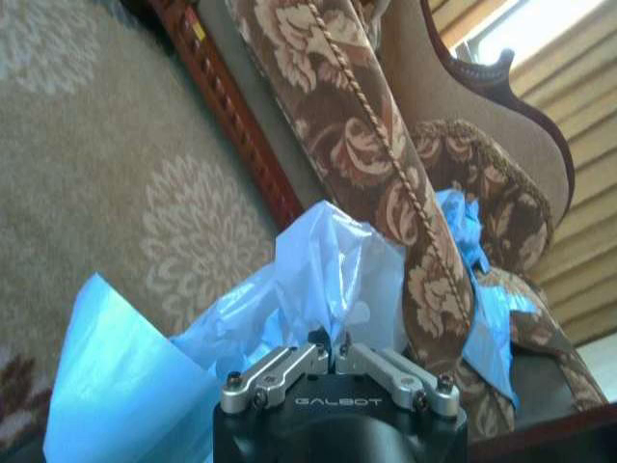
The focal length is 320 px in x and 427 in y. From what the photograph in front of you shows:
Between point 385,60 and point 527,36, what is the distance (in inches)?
48.77

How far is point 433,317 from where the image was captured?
2.824 ft

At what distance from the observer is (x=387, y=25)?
4.569ft

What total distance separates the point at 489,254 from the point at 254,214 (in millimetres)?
1146

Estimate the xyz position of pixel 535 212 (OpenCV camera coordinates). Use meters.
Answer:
(1.057, -0.080, 1.482)

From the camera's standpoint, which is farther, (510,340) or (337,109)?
(510,340)

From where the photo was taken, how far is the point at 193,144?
2.735 ft

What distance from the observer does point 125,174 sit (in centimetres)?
62.3

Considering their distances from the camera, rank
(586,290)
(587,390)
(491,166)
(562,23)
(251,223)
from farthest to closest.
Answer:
(586,290) → (562,23) → (491,166) → (587,390) → (251,223)

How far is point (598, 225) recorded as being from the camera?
7.997 feet

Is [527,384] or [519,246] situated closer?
[527,384]

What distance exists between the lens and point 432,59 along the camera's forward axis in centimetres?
149.9

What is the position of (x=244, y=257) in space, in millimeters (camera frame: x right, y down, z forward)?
(-188, 45, 861)

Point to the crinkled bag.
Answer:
(328, 280)

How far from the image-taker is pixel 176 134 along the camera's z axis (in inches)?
31.06

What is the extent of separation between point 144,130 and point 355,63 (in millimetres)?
483

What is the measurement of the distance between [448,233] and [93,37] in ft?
3.034

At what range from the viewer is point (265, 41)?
0.662m
